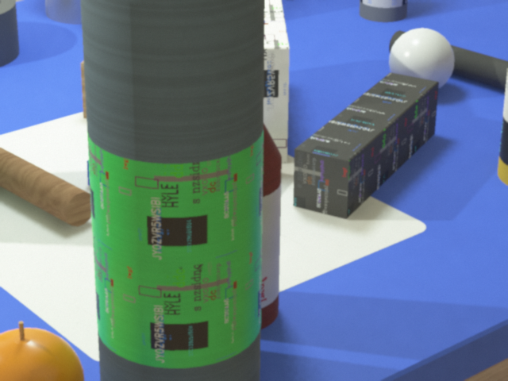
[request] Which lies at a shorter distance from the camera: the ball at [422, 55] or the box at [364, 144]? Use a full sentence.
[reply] Checking the ball at [422, 55] against the box at [364, 144], the one with less depth is the box.
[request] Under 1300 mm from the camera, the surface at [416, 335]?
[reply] Yes
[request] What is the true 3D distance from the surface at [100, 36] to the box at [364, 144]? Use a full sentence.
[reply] The estimated distance from the box at [364, 144] to the surface at [100, 36] is 339 mm.
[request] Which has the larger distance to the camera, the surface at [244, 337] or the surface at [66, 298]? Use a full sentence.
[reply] Out of the surface at [244, 337] and the surface at [66, 298], the one further from the camera is the surface at [66, 298].
